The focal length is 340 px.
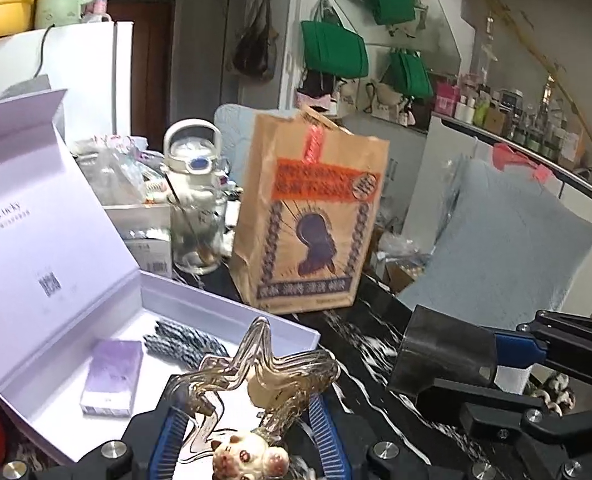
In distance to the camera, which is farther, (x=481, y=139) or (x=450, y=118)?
(x=450, y=118)

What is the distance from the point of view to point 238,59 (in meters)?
2.080

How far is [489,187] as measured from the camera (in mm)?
844

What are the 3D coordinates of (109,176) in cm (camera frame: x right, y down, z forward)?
(-25.7, -9.8, 42.6)

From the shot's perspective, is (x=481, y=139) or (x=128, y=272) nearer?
(x=128, y=272)

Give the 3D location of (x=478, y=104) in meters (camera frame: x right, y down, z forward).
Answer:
(0.957, -0.734, 1.498)

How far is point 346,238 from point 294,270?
0.250ft

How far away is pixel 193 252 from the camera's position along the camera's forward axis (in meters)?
0.480

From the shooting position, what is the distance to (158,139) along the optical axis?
12.148 feet

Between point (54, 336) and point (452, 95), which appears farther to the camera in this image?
point (452, 95)

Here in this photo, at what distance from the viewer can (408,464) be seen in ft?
0.217

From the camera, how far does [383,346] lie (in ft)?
1.334

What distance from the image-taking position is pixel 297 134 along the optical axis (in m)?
0.330

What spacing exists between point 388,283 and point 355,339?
1364 mm

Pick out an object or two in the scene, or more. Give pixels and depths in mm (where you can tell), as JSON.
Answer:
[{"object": "purple packet", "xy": [113, 376], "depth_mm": 270}, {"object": "clear star-shaped hair clip", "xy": [259, 370]}, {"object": "open lilac box", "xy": [37, 404], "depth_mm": 222}]

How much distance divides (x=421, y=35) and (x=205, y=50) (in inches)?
79.33

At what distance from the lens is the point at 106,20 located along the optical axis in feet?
2.574

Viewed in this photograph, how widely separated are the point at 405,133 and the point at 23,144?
2268 millimetres
